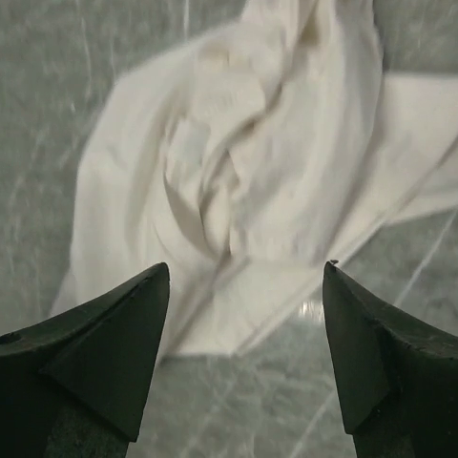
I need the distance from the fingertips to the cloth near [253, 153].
17.2 cm, roughly.

